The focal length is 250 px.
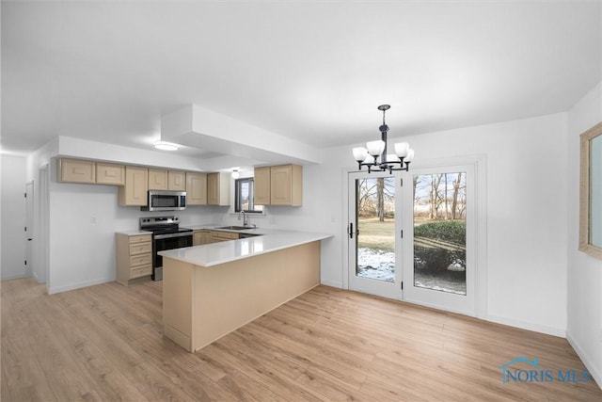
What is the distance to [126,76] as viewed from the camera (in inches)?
76.7

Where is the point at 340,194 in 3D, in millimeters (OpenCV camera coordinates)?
(676, -111, 4242)

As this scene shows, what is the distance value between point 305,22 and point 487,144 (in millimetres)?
2888

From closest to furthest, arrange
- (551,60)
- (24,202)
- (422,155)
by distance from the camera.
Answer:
(551,60) < (422,155) < (24,202)

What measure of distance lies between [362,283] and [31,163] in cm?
660

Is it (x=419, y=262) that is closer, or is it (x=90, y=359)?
(x=90, y=359)

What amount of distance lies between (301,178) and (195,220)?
3.16 metres

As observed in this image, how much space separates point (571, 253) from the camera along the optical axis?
2.60 m

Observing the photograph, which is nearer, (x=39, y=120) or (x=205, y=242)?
(x=39, y=120)

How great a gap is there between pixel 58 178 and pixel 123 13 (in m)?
3.98

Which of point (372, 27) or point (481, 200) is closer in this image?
point (372, 27)

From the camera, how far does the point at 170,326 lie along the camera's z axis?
2.65m

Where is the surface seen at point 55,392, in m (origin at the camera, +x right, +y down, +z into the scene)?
(-1.89, 1.47, 1.93)

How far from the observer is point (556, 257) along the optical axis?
274 cm

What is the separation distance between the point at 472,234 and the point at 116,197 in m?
6.01

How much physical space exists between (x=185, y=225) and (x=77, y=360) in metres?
3.84

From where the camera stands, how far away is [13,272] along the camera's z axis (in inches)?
190

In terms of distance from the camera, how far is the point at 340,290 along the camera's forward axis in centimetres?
417

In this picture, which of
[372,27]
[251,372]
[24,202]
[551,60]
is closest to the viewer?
[372,27]

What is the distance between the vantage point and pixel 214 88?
2.13 metres

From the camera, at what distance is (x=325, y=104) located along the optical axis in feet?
8.21

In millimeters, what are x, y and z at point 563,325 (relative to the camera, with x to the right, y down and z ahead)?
(2851, 1347, 2721)

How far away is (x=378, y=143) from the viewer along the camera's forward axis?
88.1 inches
